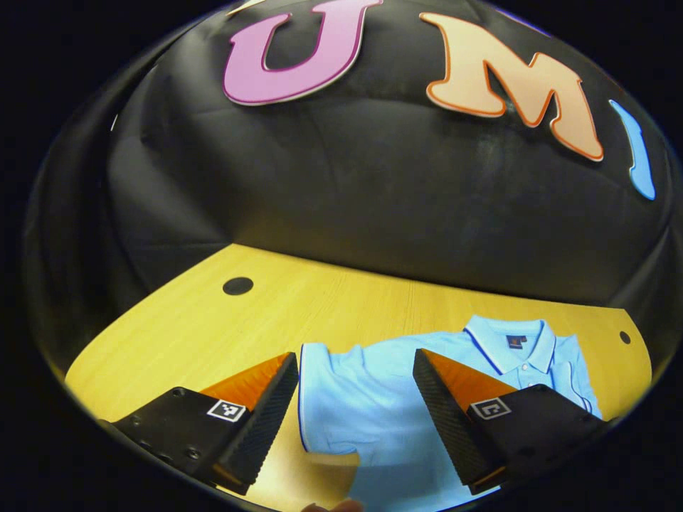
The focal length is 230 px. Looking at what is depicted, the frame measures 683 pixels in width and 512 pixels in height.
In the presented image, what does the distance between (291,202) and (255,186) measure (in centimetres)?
7.5

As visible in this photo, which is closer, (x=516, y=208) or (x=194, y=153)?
(x=516, y=208)

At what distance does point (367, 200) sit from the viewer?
320 millimetres

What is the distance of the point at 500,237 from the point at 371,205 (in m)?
0.206

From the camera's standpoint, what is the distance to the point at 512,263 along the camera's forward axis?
0.964 ft

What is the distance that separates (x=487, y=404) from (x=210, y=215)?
51.4 cm

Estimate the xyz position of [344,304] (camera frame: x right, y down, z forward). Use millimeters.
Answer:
(4, 76, 310)

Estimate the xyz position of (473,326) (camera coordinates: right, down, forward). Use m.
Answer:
(0.177, 0.108, 0.257)

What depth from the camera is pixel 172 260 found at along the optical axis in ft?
1.489

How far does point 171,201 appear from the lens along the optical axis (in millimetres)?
397

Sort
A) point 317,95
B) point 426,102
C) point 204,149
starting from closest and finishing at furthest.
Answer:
point 426,102, point 317,95, point 204,149

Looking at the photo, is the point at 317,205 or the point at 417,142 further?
the point at 317,205

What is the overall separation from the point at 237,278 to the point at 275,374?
0.930 ft

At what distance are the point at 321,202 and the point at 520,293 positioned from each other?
393mm

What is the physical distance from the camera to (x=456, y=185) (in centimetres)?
27.0

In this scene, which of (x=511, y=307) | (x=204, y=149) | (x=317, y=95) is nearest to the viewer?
(x=317, y=95)

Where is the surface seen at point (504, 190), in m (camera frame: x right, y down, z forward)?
(0.227, -0.107, 0.249)

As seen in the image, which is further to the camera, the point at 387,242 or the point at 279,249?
the point at 279,249

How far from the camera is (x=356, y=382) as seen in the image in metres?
0.194

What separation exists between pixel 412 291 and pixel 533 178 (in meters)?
0.279

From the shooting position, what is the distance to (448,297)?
0.320 metres

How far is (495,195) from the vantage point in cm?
25.7

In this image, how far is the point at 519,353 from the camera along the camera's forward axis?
7.91 inches
